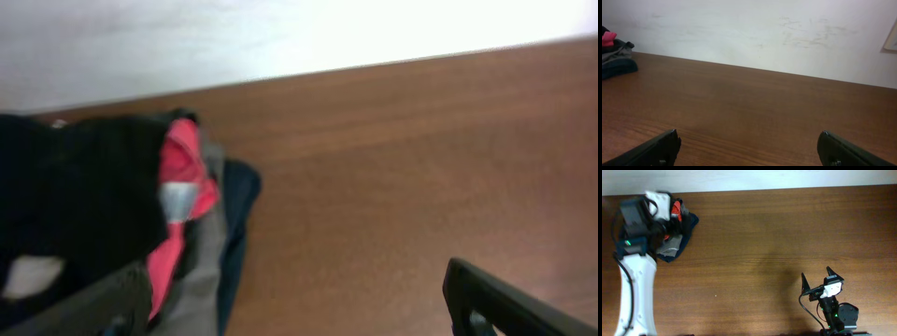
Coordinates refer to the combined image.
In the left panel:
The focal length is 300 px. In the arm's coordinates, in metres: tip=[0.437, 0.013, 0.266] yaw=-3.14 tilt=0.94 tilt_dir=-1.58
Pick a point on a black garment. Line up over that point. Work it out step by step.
Black garment: at (84, 195)
Going straight down, the gripper lands at: (292, 313)
Error right in the picture ~ -0.168 m
Error up in the picture ~ 0.076 m
Picture right, in the arm's axes = (cos(yaw), sin(yaw)) = (cos(-3.14), sin(-3.14)) = (-1.000, -0.002)
Picture up, in the arm's axes = (-sin(yaw), cos(yaw)) = (0.002, -1.000)
Move = error right * picture right + error up * picture up = -0.168 * (-1.000, -0.002) + 0.076 * (0.002, -1.000) = (0.168, -0.076) m
Goal = tip + move = (0.437, 0.013) + (0.168, -0.076) = (0.605, -0.063) m
Length of the move = sqrt(0.168**2 + (-0.076)**2) = 0.184 m
Already lined up (within 0.02 m)? 0.184 >= 0.02, so no
